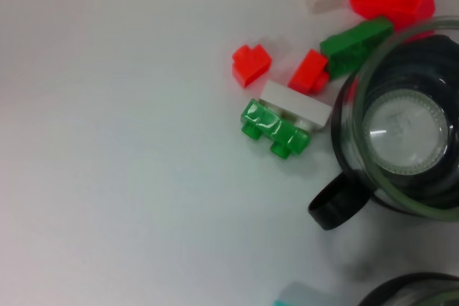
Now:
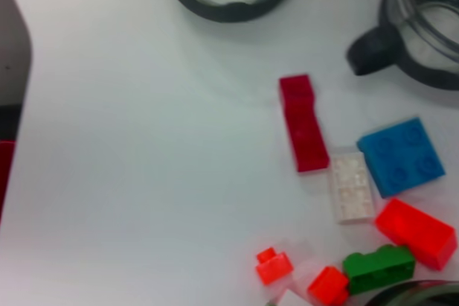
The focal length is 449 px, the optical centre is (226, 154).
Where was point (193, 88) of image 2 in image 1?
out of view
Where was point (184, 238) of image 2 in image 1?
[155, 56]
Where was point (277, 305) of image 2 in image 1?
[260, 97]
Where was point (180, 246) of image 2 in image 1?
[152, 64]
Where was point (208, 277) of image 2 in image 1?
[187, 89]
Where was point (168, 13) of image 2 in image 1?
out of view
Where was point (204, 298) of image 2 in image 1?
[186, 110]
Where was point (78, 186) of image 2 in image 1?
[32, 21]
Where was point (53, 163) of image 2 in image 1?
[0, 1]
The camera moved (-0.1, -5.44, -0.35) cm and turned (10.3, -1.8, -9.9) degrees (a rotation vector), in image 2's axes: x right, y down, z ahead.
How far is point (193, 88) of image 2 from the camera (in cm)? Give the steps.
In image 1: out of view, so can't triangulate
Depth ≈ 24.5 cm
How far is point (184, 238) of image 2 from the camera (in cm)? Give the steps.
In image 1: (155, 56)
Lens distortion: small
Corrected for the turn = (155, 56) rotated by (-10.3, 1.8, 9.9) degrees = (181, 129)
Disparity in y = 129 - 238 = -109 px
Pixels from centre = 129 - 154 = -25 px
Depth = (focal length · move down - pixels from centre · move ahead) / disparity = (449 · (-5.44) - (-25) · (-0.35)) / (-109) = (-2442.56 - 8.75) / (-109) = -2451.31 / (-109) = 22.5 cm
